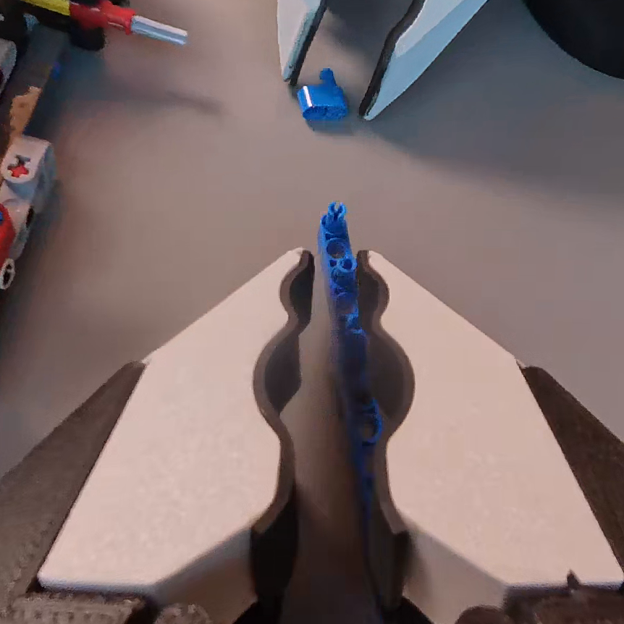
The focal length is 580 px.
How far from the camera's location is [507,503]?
7.2cm

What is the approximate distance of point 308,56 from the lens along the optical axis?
201mm

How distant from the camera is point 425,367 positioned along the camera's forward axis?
9.5 cm

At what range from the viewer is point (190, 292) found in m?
0.160

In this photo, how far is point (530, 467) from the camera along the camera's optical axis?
77 mm

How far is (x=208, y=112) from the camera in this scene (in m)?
0.183

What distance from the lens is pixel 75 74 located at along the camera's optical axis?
176mm

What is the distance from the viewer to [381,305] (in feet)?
0.373

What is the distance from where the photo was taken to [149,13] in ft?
0.629

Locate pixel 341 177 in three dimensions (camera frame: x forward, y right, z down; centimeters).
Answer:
(18.6, 1.0, -4.4)
